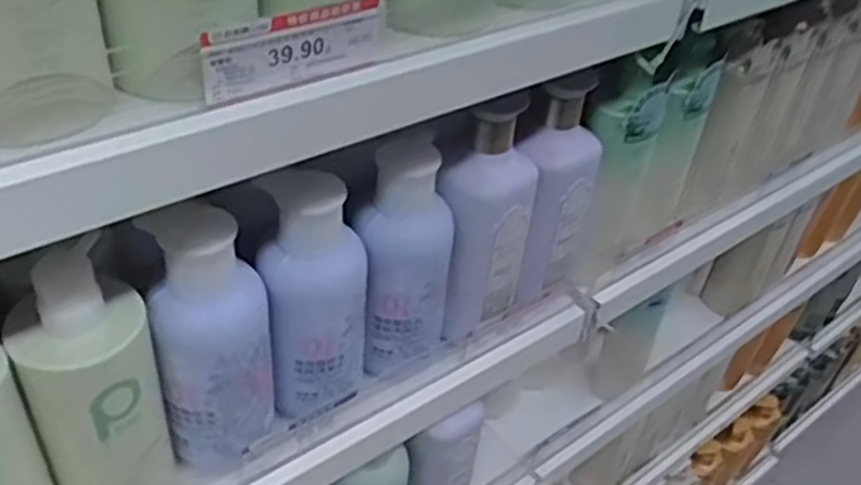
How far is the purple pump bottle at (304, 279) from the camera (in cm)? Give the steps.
Edges: (296, 170), (330, 403)
True size ≈ 17.0 cm
Size in the image = √((330 − 296)² + (403 − 170)²) = 235 px
Focal length ≈ 800 px
Distance = focal length × true size / size in the image = 800 × 17.0 / 235 = 57.9 cm
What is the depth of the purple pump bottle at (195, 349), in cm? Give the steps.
Edges: (188, 201), (236, 456)
True size ≈ 17.5 cm
Size in the image = √((236 − 188)² + (456 − 201)²) = 259 px
Distance = focal length × true size / size in the image = 800 × 17.5 / 259 = 54.1 cm
